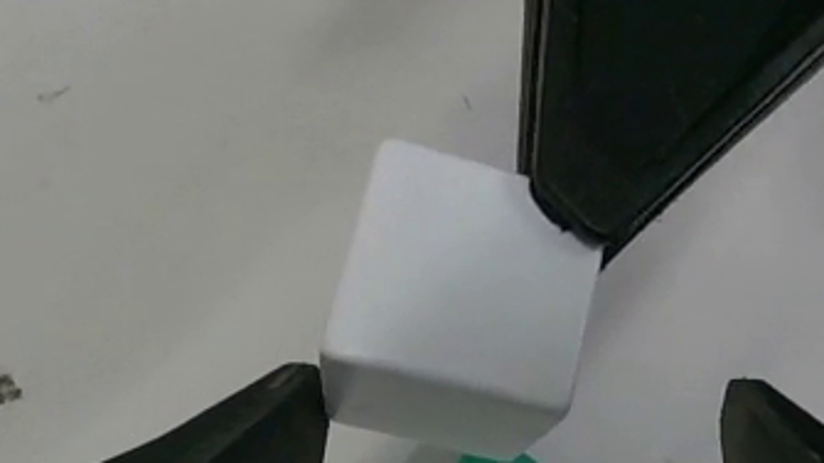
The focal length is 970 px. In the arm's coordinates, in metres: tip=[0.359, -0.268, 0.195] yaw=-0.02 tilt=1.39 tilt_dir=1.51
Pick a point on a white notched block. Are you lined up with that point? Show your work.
White notched block: at (461, 311)
Spot straight below the gripper: (516, 397)
Offset right in the image ≈ -0.014 m
Offset up in the image ≈ -0.004 m
Image right, in the arm's axes = (cos(yaw), sin(yaw)) = (cos(-0.02), sin(-0.02)) = (1.000, -0.020)
Image up, in the arm's axes = (-sin(yaw), cos(yaw)) = (0.020, 1.000)
Move = offset right × image right + offset up × image up = -0.014 × (1.000, -0.020) + (-0.004) × (0.020, 1.000) = (-0.014, -0.004) m
New position = tip + move = (0.359, -0.268) + (-0.014, -0.004) = (0.345, -0.272) m
Distance to move = √((-0.014)² + (-0.004)²) = 0.015 m
Lined up (within 0.02 m)? 0.015 < 0.02, so yes
